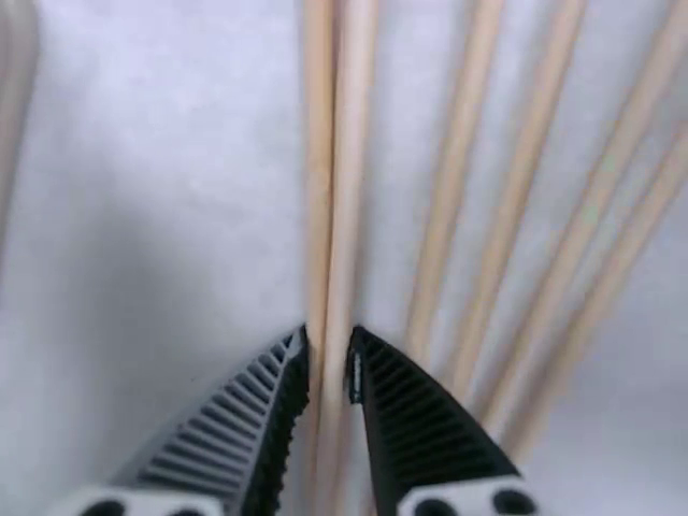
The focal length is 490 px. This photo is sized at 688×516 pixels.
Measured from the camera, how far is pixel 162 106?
9.7cm

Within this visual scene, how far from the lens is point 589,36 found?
0.091 m

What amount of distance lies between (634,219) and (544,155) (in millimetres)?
25

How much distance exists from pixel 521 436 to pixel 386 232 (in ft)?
0.225

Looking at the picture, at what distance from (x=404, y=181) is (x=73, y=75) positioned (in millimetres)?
70

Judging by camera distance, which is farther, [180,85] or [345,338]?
[345,338]

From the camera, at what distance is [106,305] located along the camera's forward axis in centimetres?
11.7

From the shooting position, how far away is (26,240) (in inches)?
4.34

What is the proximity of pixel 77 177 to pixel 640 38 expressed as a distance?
0.114 m

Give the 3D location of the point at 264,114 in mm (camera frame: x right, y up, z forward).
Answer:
(-14, 28, 98)

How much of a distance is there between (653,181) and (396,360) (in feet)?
0.222

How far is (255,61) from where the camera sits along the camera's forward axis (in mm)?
94

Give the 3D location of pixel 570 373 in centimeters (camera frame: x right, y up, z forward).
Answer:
(5.9, -3.0, 12.2)

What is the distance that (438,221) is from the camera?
0.110 m

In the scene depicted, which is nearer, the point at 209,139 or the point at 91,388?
the point at 209,139

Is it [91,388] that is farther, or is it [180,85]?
[91,388]

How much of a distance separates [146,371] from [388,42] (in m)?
0.097

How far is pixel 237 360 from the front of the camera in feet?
0.404

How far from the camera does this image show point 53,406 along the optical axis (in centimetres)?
13.1

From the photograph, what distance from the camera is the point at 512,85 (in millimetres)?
99

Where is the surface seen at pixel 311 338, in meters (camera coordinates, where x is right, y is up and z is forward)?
(-0.005, -0.021, 0.120)
